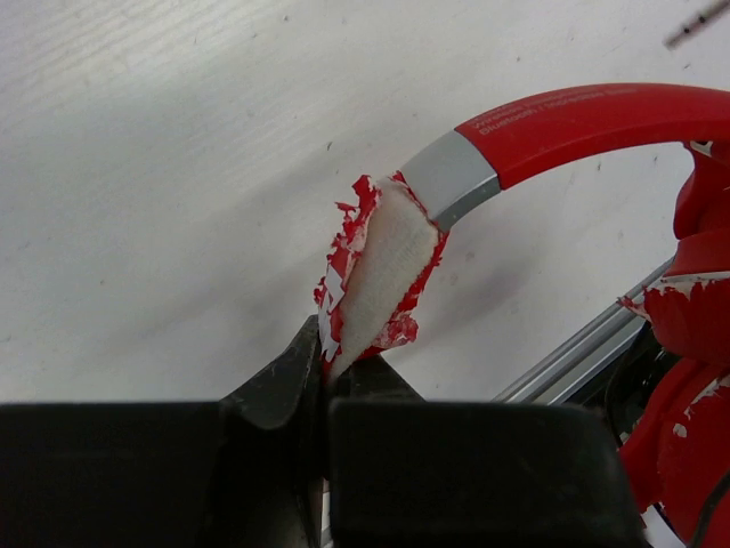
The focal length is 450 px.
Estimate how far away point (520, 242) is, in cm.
25.9
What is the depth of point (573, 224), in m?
0.272
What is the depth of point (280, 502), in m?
0.062
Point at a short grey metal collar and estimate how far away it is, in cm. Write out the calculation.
Pixel: (449, 176)
Edge pixels: (420, 201), (482, 155)
Size in the image = √((482 - 420)² + (201 - 155)²) = 77 px
Physical size ≈ 1.4 cm
Depth = focal length × physical size / size in the image = 450 × 1.4 / 77 = 8.2 cm
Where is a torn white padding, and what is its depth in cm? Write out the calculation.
Pixel: (402, 240)
Edge pixels: (350, 277), (405, 294)
Size in the image = √((405 - 350)² + (294 - 277)²) = 58 px
Physical size ≈ 1.2 cm
Depth = focal length × physical size / size in the image = 450 × 1.2 / 58 = 9.3 cm
